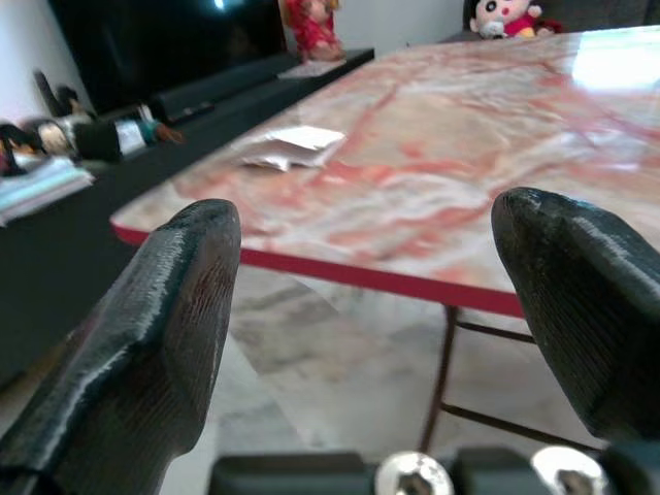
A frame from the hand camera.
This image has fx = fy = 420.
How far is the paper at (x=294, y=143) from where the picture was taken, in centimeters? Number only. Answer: 43.6
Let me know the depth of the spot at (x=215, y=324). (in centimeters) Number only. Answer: 7.7
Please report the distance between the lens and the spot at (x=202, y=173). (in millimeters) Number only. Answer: 464
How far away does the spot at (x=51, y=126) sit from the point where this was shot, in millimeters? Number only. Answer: 1186
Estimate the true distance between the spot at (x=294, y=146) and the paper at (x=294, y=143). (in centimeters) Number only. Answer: 0.3
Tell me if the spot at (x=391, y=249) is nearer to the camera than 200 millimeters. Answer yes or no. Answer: No.
